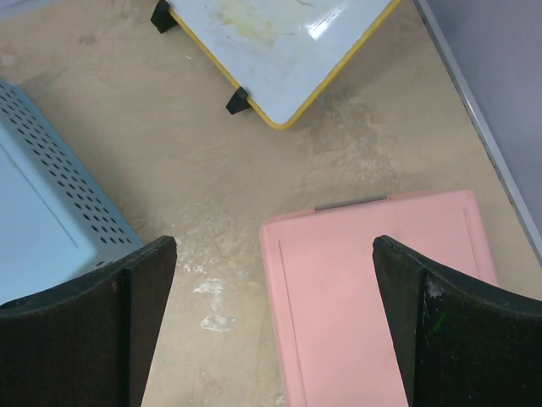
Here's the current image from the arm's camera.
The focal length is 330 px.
The surface at (365, 129) further away than the surface at (312, 364)?
[A] Yes [B] No
[A]
I'd like the distance from the camera to the surface at (487, 60).
[A] 37.2 cm [B] 25.3 cm [C] 80.3 cm [D] 54.6 cm
[A]
In the actual world, the surface at (2, 239) is how far from the surface at (502, 171)?
[A] 51.6 cm [B] 34.3 cm
[A]
Which is nearer to the camera, would you say: the surface at (396, 76) or the surface at (2, 239)?
[A] the surface at (396, 76) [B] the surface at (2, 239)
[B]
the depth at the surface at (502, 171)?
[A] 79.7 cm [B] 37.3 cm
[B]
the surface at (250, 318) further than 20 cm from cam
[A] Yes [B] No
[A]
I need the actual distance from the surface at (250, 318) to the surface at (312, 364), not the on-screen one.
[A] 10.6 cm [B] 21.3 cm [C] 5.3 cm [D] 2.7 cm
[A]
